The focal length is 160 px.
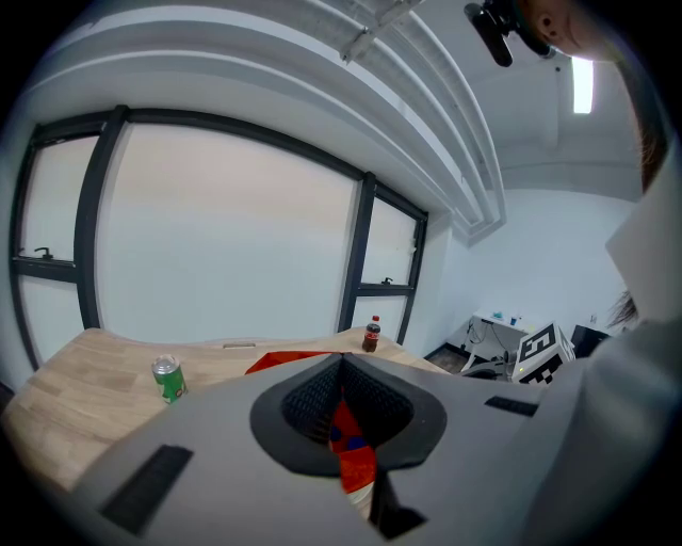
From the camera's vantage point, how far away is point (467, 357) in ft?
5.809

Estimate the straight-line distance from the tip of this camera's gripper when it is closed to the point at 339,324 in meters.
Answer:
1.161

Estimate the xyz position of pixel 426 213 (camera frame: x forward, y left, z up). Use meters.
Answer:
(1.571, -0.953, 0.679)

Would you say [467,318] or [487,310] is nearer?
[487,310]

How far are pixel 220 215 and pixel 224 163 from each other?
289 mm

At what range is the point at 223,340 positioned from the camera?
0.524 m

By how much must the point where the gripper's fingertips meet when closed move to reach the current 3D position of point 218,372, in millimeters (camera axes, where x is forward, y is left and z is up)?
(255, 361, -231)

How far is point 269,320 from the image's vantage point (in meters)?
0.935

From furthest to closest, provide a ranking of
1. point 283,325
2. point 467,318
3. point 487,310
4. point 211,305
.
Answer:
1. point 467,318
2. point 487,310
3. point 283,325
4. point 211,305

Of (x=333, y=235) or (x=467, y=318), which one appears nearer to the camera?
(x=333, y=235)

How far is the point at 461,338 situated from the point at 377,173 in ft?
8.074

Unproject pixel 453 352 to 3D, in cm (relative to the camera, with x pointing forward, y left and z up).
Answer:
(198.9, -170.8, -114.9)

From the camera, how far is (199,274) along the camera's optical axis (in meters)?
0.684

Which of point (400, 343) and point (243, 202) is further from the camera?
point (400, 343)

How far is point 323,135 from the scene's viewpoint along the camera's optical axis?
0.730 m

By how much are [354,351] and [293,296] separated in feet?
1.767

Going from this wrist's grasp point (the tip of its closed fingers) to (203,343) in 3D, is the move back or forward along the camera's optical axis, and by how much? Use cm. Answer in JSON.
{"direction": "forward", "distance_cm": 35.3}

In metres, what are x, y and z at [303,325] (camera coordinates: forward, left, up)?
(1.077, 0.252, -0.347)

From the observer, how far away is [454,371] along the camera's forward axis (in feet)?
5.037

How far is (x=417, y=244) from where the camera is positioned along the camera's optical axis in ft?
5.332

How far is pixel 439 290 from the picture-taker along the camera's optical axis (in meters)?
1.504

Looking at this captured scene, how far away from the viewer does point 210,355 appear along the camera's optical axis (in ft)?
1.384

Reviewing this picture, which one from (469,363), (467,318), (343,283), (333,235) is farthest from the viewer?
(467,318)

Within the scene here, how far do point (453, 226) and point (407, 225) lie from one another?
53.8 centimetres

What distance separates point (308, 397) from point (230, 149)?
43.08 inches

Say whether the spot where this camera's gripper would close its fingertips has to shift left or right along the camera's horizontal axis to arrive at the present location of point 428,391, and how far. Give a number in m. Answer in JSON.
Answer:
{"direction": "right", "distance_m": 0.032}

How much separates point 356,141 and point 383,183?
0.495m
